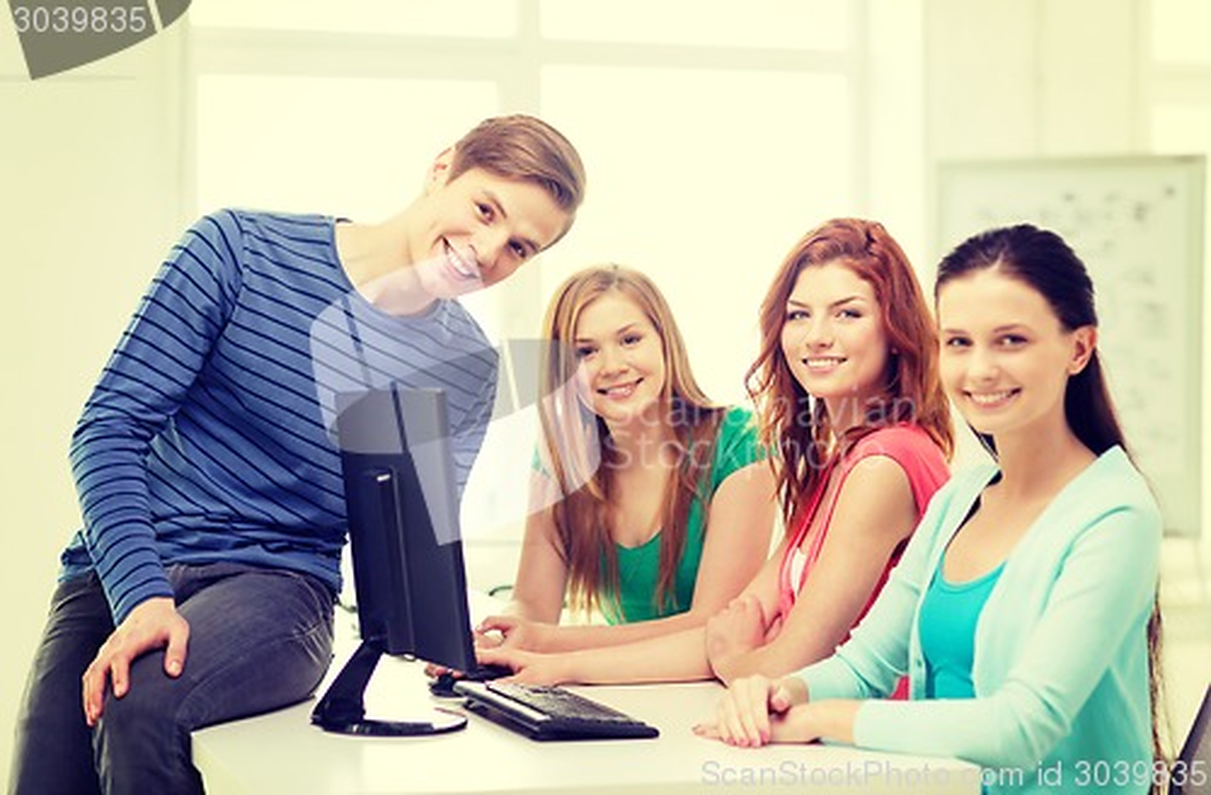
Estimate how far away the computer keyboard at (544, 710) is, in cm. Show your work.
Endpoints: (466, 709), (658, 729)
Real size ≈ 19.7 cm
Size in pixels = √((658 − 466)² + (729 − 709)²) = 193 px
Focal length ≈ 2610 px
Depth = focal length × real size / size in pixels = 2610 × 19.7 / 193 = 266.4 cm
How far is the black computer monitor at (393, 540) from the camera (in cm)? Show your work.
Endpoints: (419, 389), (390, 736)
Real size ≈ 35.4 cm
Size in pixels = √((419 − 390)² + (736 − 389)²) = 348 px
Depth = focal length × real size / size in pixels = 2610 × 35.4 / 348 = 265.5 cm
